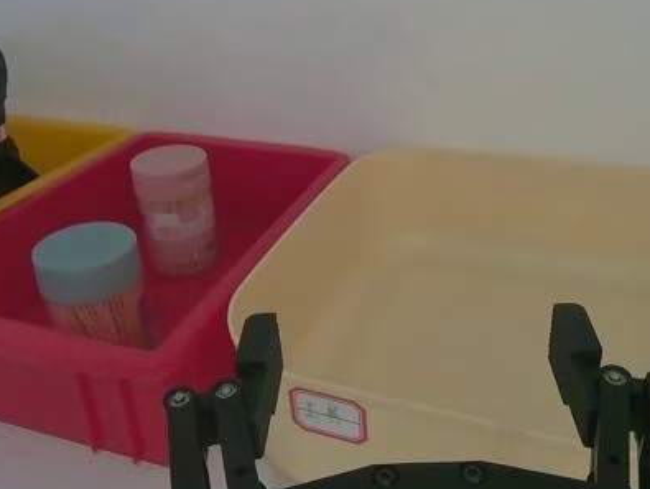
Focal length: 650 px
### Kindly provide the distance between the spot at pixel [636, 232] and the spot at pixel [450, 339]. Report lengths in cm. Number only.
15.1

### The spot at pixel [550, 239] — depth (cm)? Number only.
44.2

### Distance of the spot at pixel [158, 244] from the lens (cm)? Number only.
44.4

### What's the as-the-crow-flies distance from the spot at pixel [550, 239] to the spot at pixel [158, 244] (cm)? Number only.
26.7

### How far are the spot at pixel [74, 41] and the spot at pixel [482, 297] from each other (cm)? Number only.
37.0

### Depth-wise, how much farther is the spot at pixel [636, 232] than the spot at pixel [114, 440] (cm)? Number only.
9.0

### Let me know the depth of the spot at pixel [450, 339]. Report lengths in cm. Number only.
39.2

